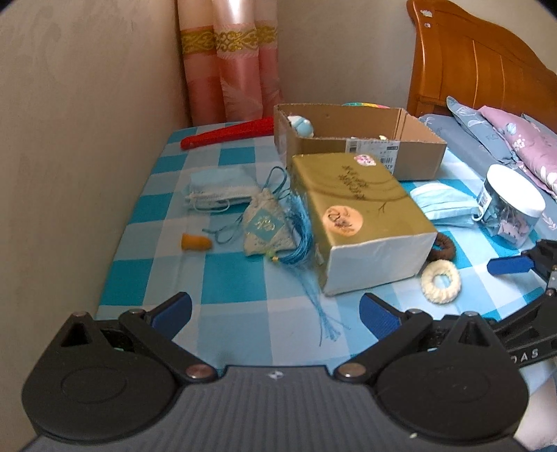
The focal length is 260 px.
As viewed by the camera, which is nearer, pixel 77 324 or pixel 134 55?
pixel 77 324

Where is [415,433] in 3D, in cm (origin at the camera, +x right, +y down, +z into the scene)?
(2.9, 4.2, 3.6)

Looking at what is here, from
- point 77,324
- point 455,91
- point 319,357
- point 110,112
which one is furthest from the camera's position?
point 455,91

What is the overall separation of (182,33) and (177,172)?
0.39 metres

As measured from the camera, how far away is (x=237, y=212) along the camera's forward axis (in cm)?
29.0

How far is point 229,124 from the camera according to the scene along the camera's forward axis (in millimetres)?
485

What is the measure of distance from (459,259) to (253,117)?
1.663 ft

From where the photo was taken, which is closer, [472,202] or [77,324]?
[77,324]

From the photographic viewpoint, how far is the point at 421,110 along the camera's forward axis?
0.96 metres

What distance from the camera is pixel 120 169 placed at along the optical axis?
0.27 meters

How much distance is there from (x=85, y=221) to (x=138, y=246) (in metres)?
0.07

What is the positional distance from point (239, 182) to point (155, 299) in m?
0.15

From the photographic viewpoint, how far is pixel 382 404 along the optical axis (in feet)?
0.15

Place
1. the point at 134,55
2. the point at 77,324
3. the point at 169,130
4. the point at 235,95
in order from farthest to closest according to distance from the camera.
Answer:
the point at 235,95 → the point at 169,130 → the point at 134,55 → the point at 77,324

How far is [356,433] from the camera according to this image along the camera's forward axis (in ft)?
0.13

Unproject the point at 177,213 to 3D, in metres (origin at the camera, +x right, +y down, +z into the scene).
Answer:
(-0.116, -0.024, 0.293)

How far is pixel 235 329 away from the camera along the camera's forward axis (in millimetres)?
191

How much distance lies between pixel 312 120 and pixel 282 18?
84.4 cm

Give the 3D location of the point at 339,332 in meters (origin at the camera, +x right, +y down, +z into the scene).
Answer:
(0.049, 0.076, 0.185)

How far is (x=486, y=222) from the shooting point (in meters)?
0.26

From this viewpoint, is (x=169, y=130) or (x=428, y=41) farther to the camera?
(x=428, y=41)

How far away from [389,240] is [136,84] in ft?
1.26

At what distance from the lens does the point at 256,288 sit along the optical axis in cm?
21.8
